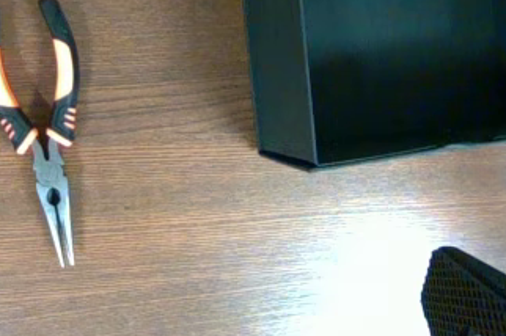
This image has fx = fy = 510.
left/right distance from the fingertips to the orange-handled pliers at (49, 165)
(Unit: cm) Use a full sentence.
Lining my fingers up with the orange-handled pliers at (49, 165) takes a sideways move of 8.3 cm to the left.
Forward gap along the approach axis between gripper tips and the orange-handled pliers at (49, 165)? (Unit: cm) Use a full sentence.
For the fingertips to be even with the orange-handled pliers at (49, 165), the arm must advance 18.7 cm.
